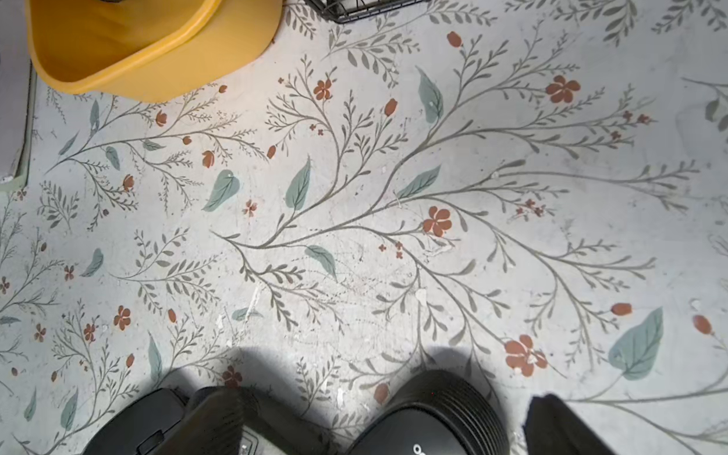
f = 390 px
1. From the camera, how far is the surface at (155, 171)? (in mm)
302 millimetres
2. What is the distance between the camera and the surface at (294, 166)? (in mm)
255 millimetres
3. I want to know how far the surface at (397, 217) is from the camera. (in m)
0.227 metres
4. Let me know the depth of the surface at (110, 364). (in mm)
313 millimetres
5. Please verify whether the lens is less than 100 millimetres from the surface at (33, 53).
No
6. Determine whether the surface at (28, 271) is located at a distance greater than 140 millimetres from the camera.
Yes
